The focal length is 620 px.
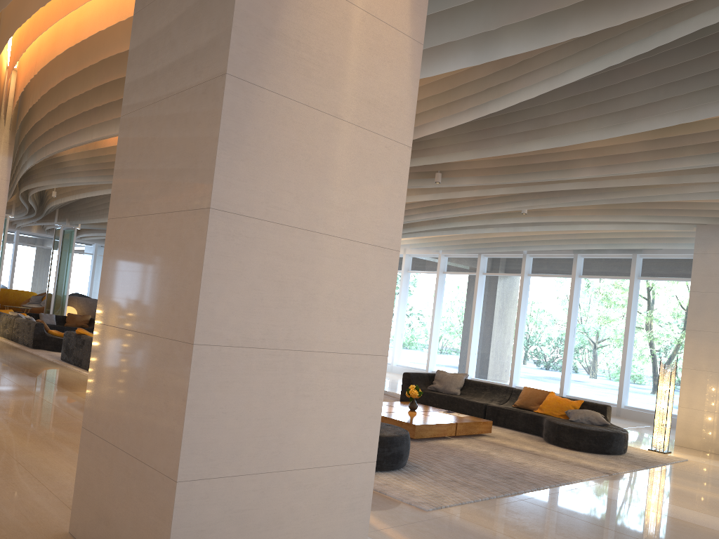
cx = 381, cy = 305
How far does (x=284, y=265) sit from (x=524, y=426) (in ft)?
23.4

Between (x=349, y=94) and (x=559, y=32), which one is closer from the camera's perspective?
(x=349, y=94)

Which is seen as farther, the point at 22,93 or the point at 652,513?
the point at 22,93

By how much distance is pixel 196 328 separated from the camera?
283 cm

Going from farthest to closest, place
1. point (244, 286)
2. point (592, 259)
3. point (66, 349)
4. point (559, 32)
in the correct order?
1. point (592, 259)
2. point (66, 349)
3. point (559, 32)
4. point (244, 286)

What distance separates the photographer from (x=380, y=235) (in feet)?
11.8

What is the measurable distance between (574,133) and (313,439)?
15.3 ft

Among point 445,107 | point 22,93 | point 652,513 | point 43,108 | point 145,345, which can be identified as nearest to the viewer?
point 145,345

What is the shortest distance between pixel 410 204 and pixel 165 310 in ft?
30.5

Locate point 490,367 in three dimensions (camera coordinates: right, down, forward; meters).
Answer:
(2.81, 1.59, 16.00)

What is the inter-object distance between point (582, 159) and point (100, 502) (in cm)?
643

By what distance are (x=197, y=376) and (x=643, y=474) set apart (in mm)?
6222

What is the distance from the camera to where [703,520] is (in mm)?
5592

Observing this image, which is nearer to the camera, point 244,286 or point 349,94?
point 244,286

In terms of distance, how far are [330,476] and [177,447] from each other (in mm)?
929

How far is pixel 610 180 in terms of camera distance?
8.01 metres

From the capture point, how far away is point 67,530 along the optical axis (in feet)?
12.1

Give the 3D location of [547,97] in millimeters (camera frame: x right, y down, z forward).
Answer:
(1683, -2102, 6304)

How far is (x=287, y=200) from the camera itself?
3.13 meters

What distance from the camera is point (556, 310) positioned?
1481 cm

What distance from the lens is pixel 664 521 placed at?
5.42 meters

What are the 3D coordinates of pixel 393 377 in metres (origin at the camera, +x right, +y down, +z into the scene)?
(0.34, 1.93, 16.74)

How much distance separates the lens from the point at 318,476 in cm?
337
